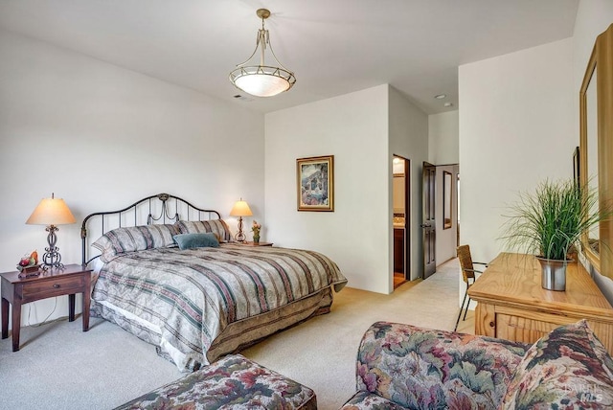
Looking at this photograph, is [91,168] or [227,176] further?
[227,176]

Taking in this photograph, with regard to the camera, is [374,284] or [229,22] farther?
[374,284]

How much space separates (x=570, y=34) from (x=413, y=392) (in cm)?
392

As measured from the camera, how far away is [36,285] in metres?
2.96

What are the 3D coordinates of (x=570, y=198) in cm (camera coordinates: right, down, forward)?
(140, -3, 173)

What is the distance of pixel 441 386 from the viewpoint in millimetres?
1300

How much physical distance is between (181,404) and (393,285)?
404 cm

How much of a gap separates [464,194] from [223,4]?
3333 mm

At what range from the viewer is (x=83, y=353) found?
280 cm

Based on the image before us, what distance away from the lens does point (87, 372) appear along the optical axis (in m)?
2.49

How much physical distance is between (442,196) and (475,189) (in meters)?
3.24

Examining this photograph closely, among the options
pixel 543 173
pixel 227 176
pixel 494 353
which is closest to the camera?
pixel 494 353

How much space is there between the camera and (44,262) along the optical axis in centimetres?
341

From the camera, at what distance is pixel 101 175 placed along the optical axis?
3.94 m

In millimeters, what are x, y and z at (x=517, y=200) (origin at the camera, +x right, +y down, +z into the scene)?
(2405, -49, 3715)

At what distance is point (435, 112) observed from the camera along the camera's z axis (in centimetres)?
605

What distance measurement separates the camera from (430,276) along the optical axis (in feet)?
19.5

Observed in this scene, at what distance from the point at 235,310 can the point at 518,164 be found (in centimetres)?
343

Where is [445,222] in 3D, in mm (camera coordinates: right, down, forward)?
(3134, 398, 7336)

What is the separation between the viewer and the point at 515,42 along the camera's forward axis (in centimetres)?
349

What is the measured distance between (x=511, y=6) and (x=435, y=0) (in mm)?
708

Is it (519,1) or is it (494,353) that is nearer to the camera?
(494,353)

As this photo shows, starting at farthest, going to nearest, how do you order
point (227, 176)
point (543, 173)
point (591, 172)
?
point (227, 176), point (543, 173), point (591, 172)
